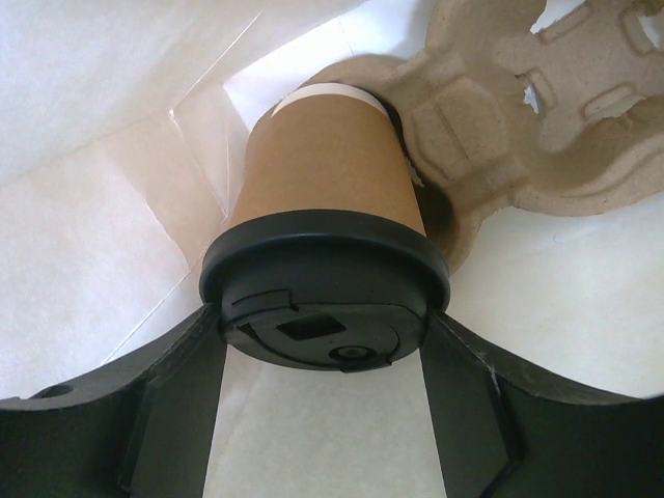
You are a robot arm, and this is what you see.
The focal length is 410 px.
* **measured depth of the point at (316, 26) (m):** 0.19
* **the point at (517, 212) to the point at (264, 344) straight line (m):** 0.15
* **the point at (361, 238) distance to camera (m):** 0.12
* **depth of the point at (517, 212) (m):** 0.21
